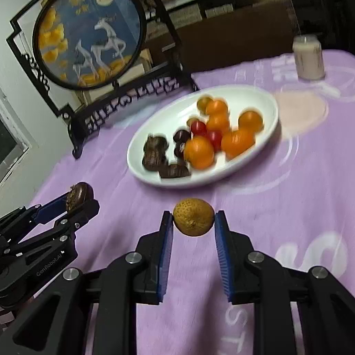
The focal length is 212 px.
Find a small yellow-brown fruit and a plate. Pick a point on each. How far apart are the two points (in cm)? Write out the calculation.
Small yellow-brown fruit: pixel (193, 216), depth ≈ 12.2 cm
Plate: pixel (262, 101), depth ≈ 33.4 cm
Gap in the image plane ≈ 17.7 cm
Depth gap = 33.4 - 12.2 = 21.2 cm
Total distance = √(gap in the image plane² + depth gap²) = √(17.7² + 21.2²) = 27.6 cm
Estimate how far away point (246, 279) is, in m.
0.070
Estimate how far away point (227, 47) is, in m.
1.022
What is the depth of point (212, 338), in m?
0.137
